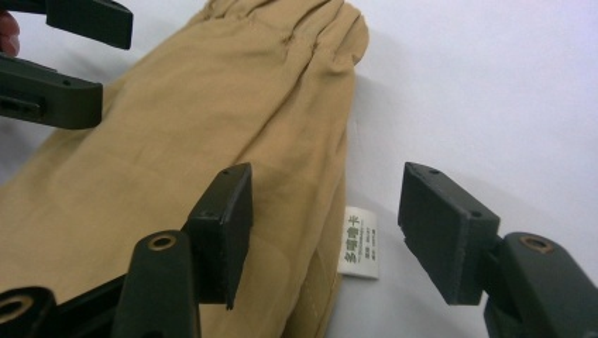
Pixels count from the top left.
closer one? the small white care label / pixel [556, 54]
The small white care label.
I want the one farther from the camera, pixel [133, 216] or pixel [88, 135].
Pixel [88, 135].
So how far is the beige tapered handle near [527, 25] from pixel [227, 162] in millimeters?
I can't tell, because I don't see any beige tapered handle.
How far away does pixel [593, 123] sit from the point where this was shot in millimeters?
129 mm.
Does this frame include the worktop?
Yes.
